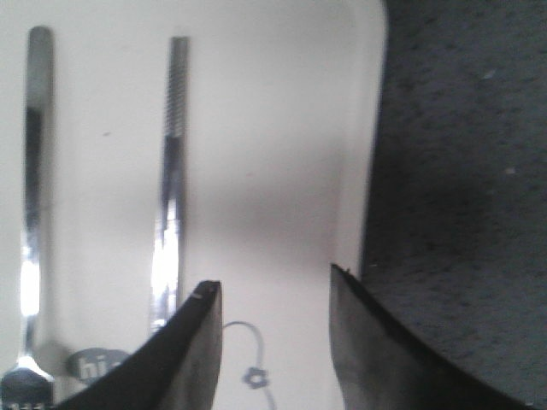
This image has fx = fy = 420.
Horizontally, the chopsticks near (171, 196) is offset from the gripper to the left.
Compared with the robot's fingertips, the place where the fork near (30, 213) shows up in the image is higher.
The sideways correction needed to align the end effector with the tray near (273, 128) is 0.2 cm left.
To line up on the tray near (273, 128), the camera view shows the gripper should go up.
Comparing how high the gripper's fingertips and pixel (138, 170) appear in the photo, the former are lower.
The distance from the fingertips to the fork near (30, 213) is 12.7 cm.
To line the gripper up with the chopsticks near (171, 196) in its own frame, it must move 0.5 cm up.
